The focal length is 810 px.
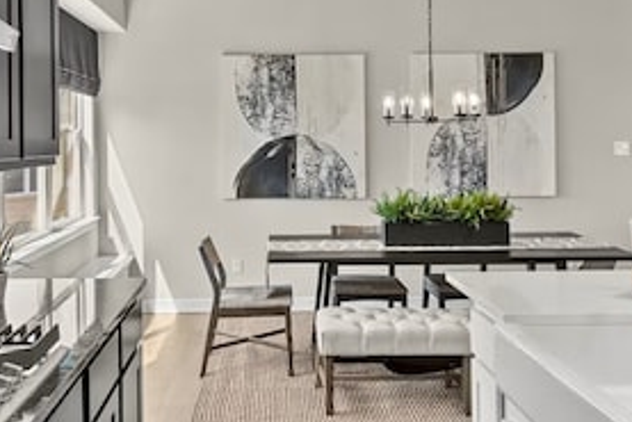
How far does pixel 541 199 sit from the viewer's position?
6.55 metres

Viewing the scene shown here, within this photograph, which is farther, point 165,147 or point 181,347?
point 165,147

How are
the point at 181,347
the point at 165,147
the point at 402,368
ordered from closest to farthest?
the point at 402,368 < the point at 181,347 < the point at 165,147

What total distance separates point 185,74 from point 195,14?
47cm

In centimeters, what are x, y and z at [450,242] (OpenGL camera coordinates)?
(76, -17, -482)

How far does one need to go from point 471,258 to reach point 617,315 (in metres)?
2.38

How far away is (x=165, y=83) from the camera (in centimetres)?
627

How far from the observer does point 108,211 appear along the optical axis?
635 centimetres

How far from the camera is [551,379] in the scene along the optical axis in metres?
1.98

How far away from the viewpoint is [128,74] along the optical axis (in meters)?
6.24

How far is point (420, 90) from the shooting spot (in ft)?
21.0

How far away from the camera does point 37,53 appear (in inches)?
103

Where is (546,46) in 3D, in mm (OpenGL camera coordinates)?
(1797, 1303, -6463)

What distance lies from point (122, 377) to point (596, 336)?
1408mm

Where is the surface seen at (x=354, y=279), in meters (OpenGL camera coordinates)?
(0.23, -0.42, -5.21)

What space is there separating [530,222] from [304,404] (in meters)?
3.01

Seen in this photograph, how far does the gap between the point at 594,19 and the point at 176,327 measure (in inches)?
157

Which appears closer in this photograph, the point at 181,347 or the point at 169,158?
the point at 181,347

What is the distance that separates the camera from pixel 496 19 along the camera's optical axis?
6.43 meters

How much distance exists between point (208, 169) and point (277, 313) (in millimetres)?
2039

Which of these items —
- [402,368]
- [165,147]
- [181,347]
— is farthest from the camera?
[165,147]

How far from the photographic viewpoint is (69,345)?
205 centimetres

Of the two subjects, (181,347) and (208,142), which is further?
(208,142)
